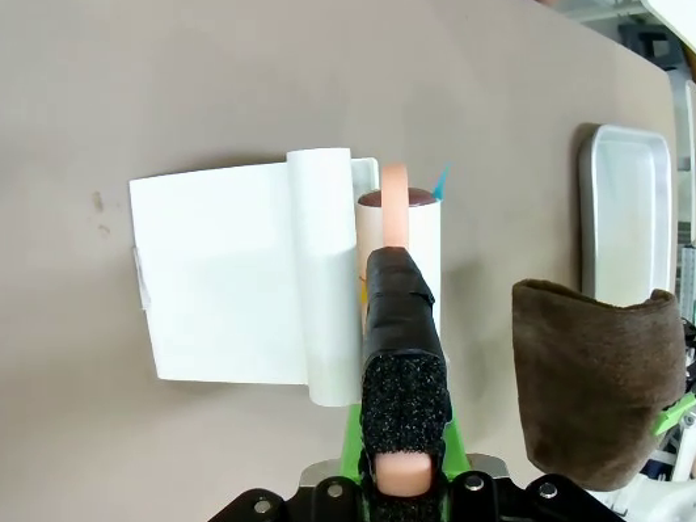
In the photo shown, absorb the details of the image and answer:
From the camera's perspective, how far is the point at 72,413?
0.674 feet

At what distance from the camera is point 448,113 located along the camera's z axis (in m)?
0.342

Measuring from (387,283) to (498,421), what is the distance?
1.115 feet

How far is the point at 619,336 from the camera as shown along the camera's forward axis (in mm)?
251

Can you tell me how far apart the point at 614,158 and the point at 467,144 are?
289mm

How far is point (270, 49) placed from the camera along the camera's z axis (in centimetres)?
25.3

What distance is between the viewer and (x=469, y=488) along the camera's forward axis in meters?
0.096

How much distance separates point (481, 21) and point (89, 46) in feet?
1.001

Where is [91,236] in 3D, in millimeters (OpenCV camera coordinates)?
(-124, -13, 207)

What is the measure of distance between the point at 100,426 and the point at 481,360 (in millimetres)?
302

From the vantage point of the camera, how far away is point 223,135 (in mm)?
243

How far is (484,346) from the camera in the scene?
392mm

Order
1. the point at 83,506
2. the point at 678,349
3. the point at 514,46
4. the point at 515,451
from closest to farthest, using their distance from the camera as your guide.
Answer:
the point at 83,506 → the point at 678,349 → the point at 514,46 → the point at 515,451

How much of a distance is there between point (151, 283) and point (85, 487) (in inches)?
4.68

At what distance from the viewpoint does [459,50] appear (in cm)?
34.4

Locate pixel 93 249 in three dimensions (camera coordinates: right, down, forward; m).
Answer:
(-0.123, -0.006, 0.208)

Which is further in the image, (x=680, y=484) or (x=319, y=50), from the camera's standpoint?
(x=680, y=484)

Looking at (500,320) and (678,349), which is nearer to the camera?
(678,349)

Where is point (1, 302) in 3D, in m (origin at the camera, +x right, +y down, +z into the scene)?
(-0.163, 0.018, 0.182)

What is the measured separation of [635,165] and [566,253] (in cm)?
23.5

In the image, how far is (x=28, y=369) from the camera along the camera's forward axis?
0.191 meters

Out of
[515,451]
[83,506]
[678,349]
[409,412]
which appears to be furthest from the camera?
[515,451]
